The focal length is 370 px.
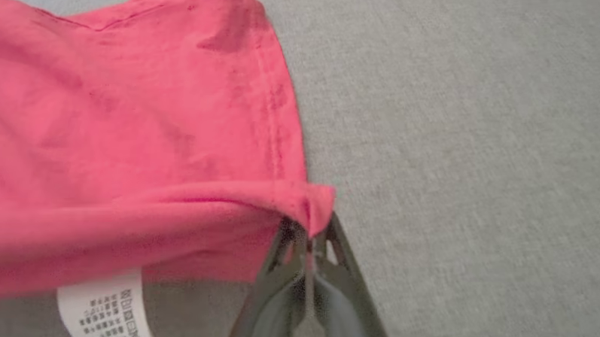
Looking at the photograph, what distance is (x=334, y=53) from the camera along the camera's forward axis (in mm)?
244

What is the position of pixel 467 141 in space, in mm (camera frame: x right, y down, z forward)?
(91, -15, 201)

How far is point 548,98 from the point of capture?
21.8 centimetres

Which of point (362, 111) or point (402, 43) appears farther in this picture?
point (402, 43)

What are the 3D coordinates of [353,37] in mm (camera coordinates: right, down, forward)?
(36, -88, 253)

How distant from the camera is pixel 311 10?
0.901 ft

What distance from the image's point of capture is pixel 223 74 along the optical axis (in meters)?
0.227

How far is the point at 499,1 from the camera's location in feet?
0.905

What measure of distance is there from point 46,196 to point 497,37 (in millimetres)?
283

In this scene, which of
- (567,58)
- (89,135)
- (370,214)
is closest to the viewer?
(370,214)

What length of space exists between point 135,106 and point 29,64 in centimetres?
9.0

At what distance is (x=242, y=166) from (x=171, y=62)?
0.096 meters

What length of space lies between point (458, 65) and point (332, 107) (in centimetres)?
8.7

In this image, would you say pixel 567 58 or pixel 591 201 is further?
pixel 567 58

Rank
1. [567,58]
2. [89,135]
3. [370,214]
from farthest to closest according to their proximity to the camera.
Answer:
[567,58] > [89,135] > [370,214]

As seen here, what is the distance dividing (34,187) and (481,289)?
0.216m

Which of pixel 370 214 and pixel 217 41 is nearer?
pixel 370 214

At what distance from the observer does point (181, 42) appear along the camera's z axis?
9.62 inches

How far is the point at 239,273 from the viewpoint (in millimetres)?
151

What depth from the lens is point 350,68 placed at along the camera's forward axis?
235mm

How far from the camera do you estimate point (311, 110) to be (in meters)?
0.216

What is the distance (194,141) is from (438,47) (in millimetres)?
167

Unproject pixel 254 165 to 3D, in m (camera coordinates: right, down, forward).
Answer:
(-0.023, -0.001, 0.188)
